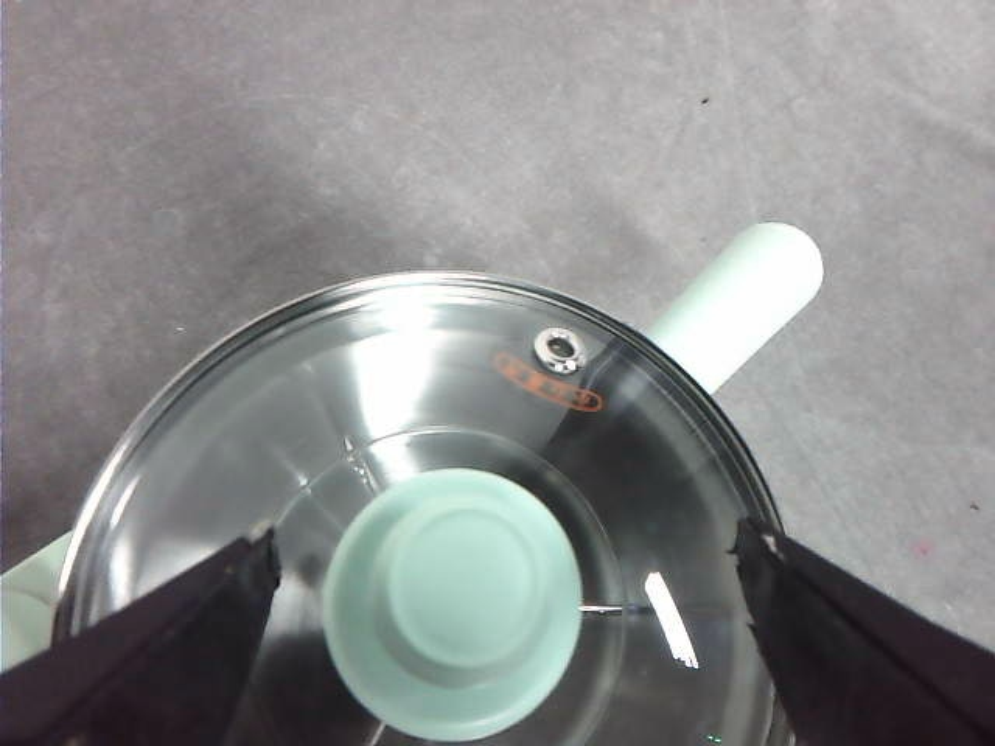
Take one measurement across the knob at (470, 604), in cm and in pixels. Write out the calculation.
Physical size: about 4.7 cm
Opposite edges: (322, 604), (580, 604)
Size in pixels = 580 - 322 = 258 px
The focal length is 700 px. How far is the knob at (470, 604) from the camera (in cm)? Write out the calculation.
Distance from the camera = focal length * physical size / size in pixels = 700 * 4.7 / 258 = 12.8 cm
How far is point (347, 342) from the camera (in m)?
0.17
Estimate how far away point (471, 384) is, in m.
0.18
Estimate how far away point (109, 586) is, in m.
0.15
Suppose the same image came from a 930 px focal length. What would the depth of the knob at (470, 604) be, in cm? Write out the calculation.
Distance from the camera = focal length * physical size / size in pixels = 930 * 4.7 / 258 = 16.9 cm
